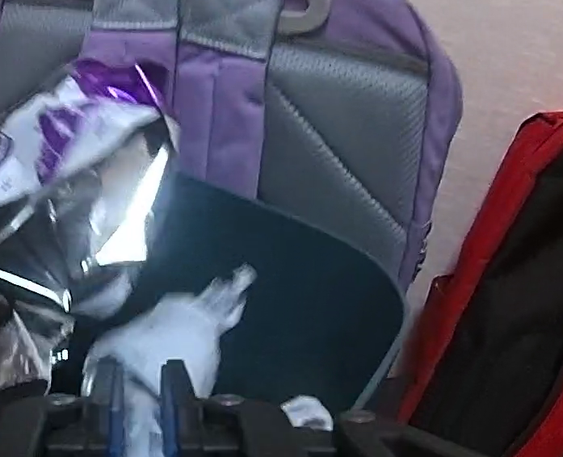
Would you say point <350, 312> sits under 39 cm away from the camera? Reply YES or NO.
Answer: YES
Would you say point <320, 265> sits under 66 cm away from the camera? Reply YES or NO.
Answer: YES
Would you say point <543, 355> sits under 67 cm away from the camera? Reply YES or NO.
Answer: YES
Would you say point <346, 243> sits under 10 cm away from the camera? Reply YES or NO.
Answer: NO
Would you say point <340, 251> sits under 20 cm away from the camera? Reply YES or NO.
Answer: NO
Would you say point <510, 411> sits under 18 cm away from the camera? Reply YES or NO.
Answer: NO
